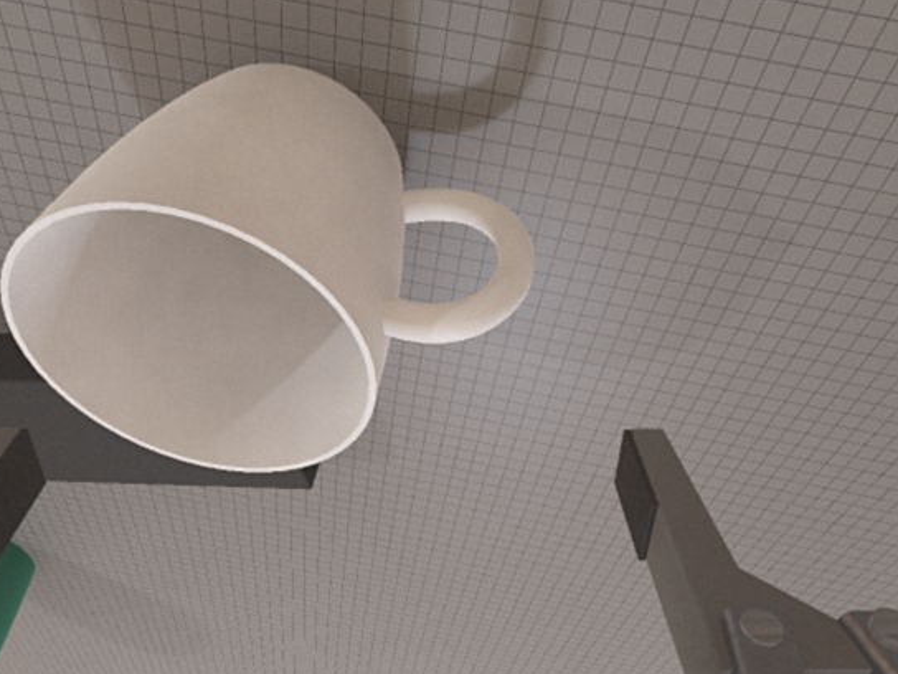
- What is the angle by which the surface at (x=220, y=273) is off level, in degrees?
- approximately 80°
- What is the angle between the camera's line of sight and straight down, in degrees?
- approximately 45°
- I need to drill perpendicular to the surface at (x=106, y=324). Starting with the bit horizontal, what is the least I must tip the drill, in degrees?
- approximately 3°
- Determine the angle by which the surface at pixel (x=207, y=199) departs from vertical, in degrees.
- approximately 0°
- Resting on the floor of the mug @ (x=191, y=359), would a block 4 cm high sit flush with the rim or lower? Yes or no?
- yes
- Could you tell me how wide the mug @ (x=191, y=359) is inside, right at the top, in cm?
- approximately 9 cm
